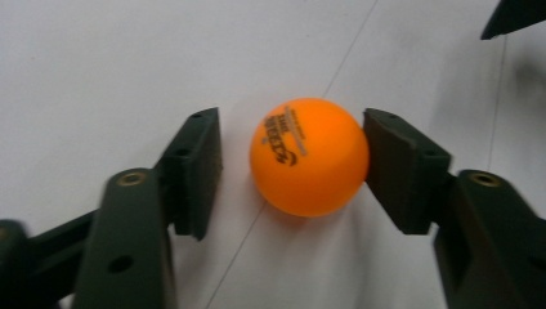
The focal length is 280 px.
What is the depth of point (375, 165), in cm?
9.2
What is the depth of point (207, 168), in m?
0.081
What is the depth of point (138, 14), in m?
0.130
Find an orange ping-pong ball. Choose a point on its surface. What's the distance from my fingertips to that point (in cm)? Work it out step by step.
Where the fingertips would meet: at (285, 142), depth ~ 10.8 cm
Orange ping-pong ball: at (309, 157), depth ~ 7.9 cm
Forward = object depth - fingertip depth = 7.9 - 10.8 = -2.9 cm
Right of the fingertips ~ 0.6 cm
Down from the fingertips ~ 0.6 cm
Distance = sqrt(forward**2 + right**2 + down**2) = sqrt((-2.9)**2 + 0.6**2 + 0.6**2) = 3.0 cm
